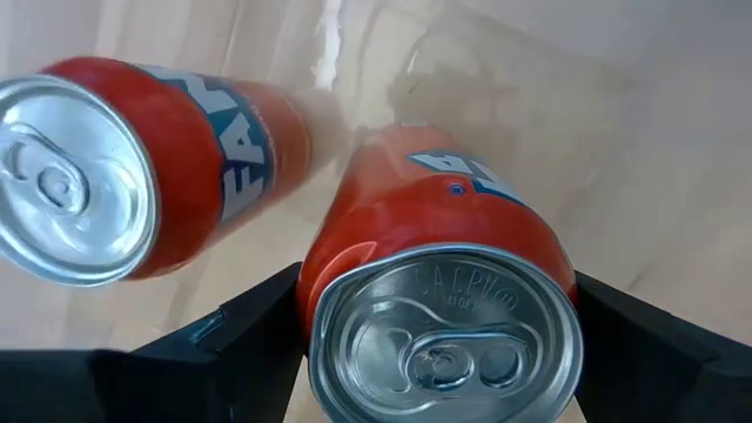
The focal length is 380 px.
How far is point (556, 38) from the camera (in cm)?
19.5
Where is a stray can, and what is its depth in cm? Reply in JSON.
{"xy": [437, 293], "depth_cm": 7.4}
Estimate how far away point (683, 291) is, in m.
0.23
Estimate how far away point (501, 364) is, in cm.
7.8
